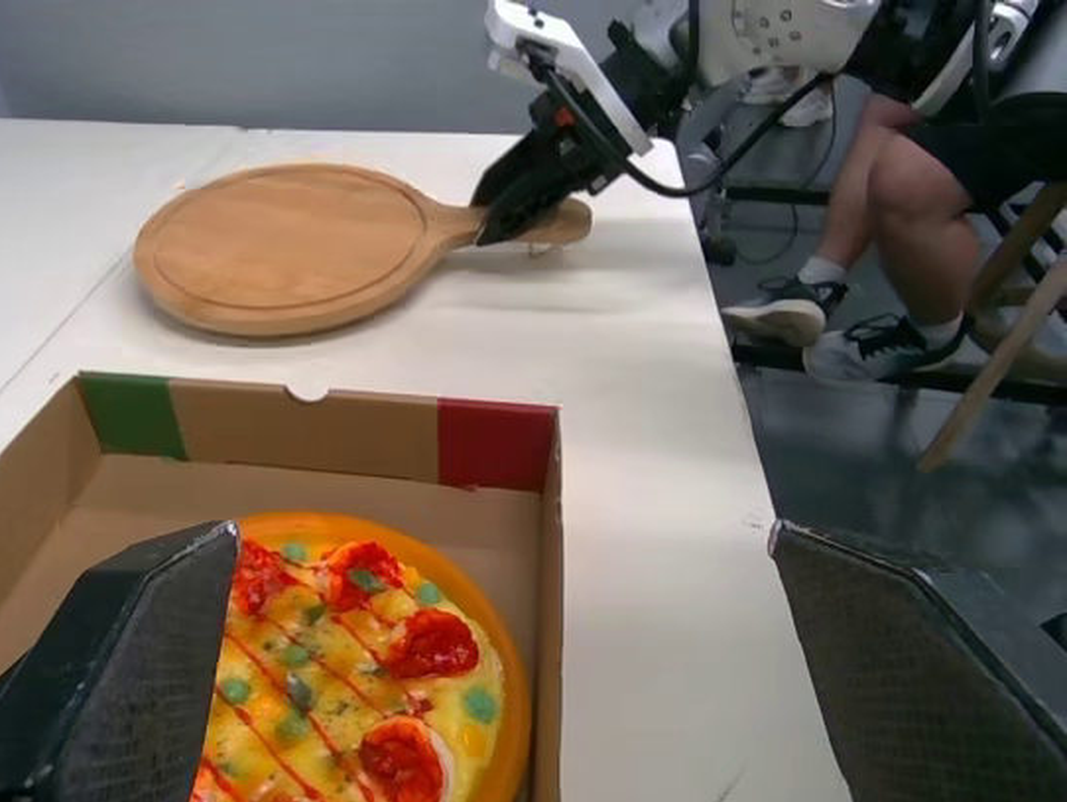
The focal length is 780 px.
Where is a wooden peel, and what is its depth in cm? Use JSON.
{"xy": [290, 247], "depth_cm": 49.2}
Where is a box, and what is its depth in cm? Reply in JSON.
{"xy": [128, 462], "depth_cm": 35.9}
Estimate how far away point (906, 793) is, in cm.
7.4
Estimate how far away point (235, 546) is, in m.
0.100
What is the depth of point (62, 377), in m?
0.415
